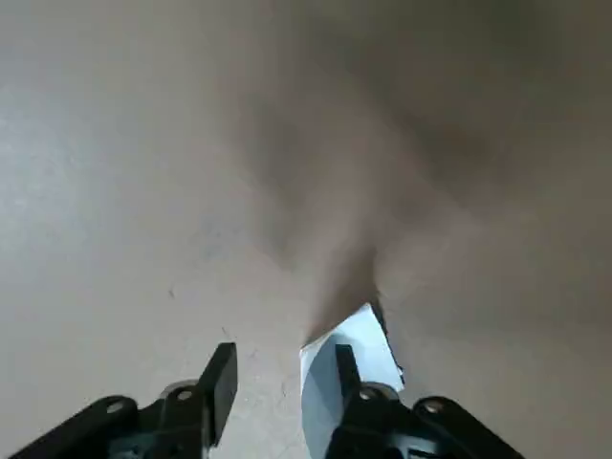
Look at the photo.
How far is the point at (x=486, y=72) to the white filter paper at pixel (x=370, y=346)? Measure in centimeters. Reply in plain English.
That's roughly 13.8 centimeters.

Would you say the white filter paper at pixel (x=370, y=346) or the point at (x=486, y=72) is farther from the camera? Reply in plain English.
The white filter paper at pixel (x=370, y=346).

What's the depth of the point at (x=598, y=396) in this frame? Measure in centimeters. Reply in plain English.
18.3 centimeters or so.

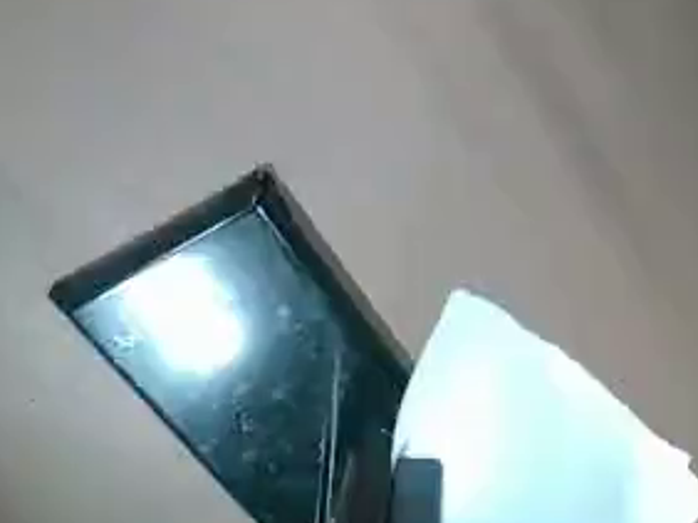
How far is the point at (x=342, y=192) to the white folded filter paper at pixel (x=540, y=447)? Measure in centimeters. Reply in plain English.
That's roughly 32.7 centimeters.

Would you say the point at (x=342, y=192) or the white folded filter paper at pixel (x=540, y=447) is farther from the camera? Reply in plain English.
The point at (x=342, y=192).

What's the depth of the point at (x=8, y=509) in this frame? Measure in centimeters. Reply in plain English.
60.0 centimeters or so.

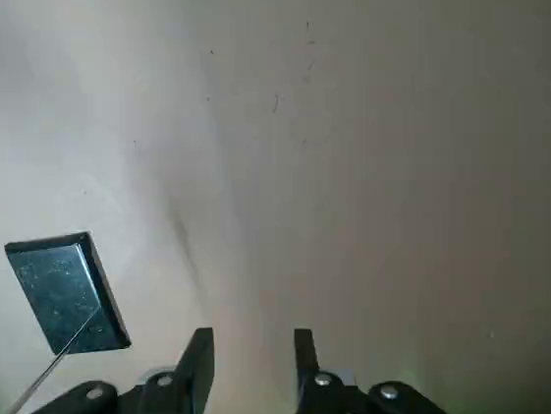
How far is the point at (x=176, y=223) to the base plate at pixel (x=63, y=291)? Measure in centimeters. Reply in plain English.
That's roughly 21.6 centimeters.

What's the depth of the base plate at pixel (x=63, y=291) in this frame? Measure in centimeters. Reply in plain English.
58.0 centimeters or so.

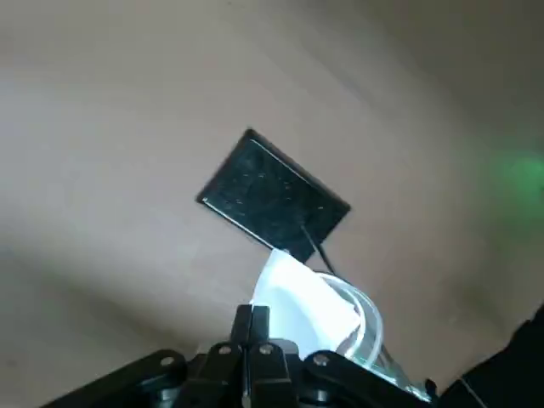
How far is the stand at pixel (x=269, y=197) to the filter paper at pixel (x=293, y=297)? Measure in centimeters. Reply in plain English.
That's roughly 33.6 centimeters.

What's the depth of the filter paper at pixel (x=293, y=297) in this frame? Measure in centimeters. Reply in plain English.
17.0 centimeters or so.

